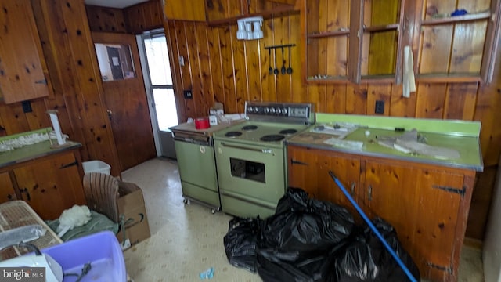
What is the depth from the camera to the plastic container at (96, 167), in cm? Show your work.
Opposite edges: (82, 166), (111, 168)
Actual span across the view ≈ 32.2 cm
Apparent span = √((111 − 82)² + (168 − 166)²) = 29 px
Focal length ≈ 280 px
Depth = focal length × actual span / apparent span = 280 × 32.2 / 29 = 310.9 cm
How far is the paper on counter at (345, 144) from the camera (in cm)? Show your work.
Opposite edges: (323, 141), (363, 146)
Actual span across the view ≈ 28.7 cm
Apparent span = √((363 − 323)² + (146 − 141)²) = 40 px
Depth = focal length × actual span / apparent span = 280 × 28.7 / 40 = 200.9 cm
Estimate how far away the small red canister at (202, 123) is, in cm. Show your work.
Opposite edges: (194, 123), (209, 124)
Actual span across the view ≈ 15.7 cm
Apparent span = √((209 − 194)² + (124 − 123)²) = 15 px
Depth = focal length × actual span / apparent span = 280 × 15.7 / 15 = 293.1 cm
